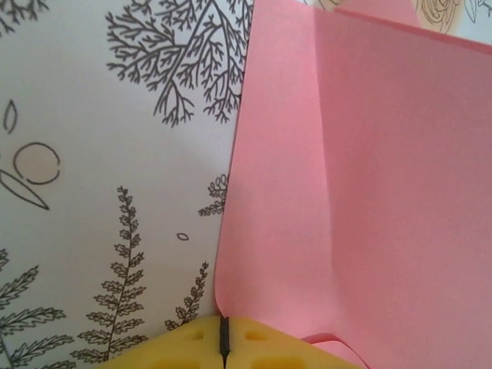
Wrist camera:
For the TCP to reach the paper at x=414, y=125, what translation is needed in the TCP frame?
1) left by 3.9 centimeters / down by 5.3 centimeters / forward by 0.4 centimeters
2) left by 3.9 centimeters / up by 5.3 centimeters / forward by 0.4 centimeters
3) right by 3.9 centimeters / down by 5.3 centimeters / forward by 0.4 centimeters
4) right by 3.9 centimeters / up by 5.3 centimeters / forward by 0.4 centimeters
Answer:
4
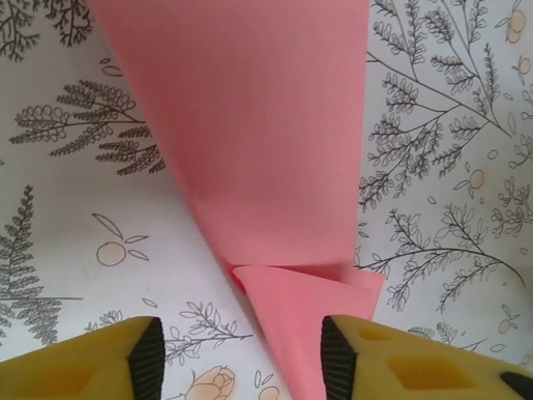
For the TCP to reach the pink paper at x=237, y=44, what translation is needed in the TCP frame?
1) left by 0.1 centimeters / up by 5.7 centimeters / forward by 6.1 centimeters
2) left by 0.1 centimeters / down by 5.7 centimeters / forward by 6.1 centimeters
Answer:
1
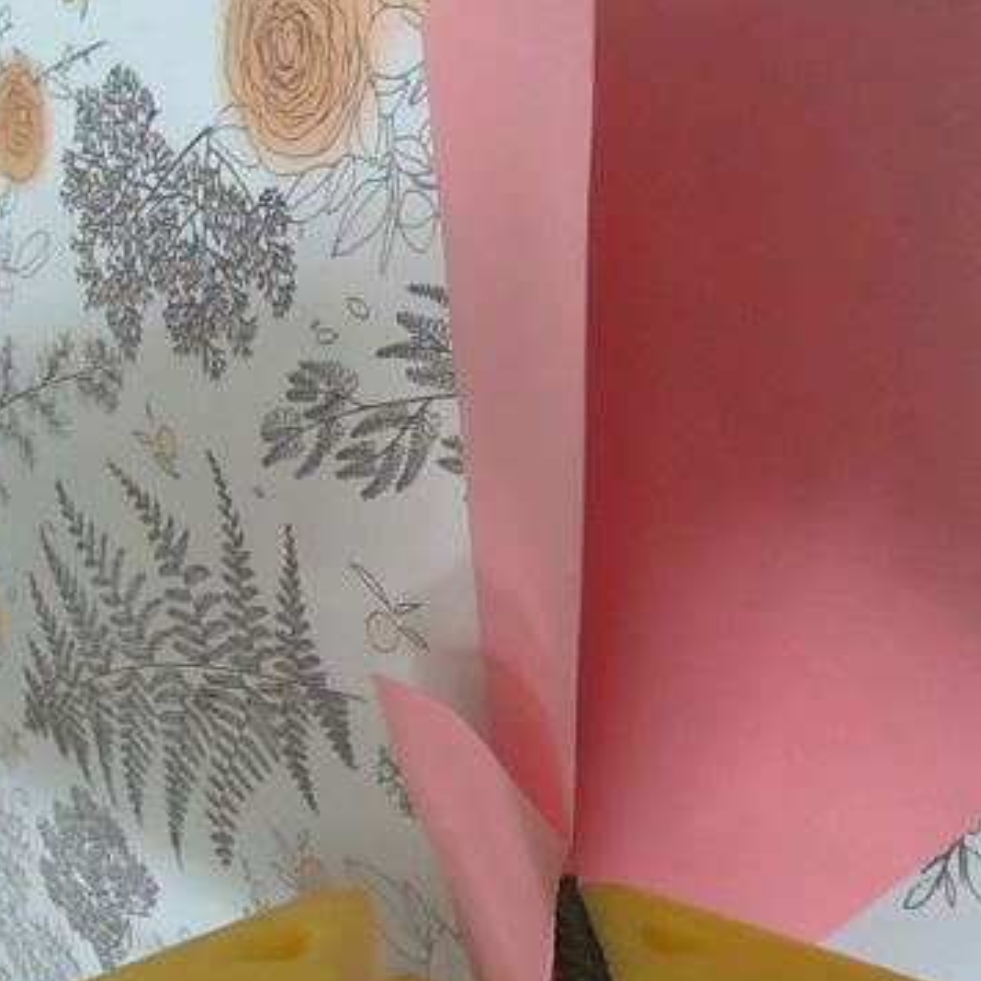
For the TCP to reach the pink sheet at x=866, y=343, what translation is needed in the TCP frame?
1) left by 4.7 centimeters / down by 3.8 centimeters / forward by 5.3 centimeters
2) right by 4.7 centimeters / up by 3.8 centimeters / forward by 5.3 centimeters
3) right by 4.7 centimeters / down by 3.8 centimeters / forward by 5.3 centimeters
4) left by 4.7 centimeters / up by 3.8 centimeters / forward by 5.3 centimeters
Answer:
2
